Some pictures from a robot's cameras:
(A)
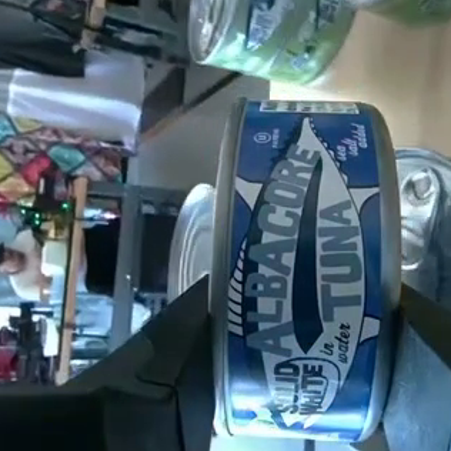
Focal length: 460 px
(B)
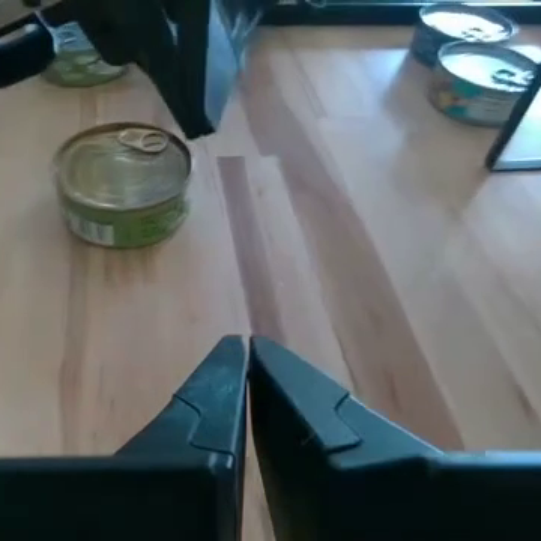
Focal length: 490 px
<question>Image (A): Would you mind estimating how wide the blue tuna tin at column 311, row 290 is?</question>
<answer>3.3 cm.</answer>
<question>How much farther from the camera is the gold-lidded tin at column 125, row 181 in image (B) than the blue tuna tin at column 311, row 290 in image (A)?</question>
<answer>20.7 cm.</answer>
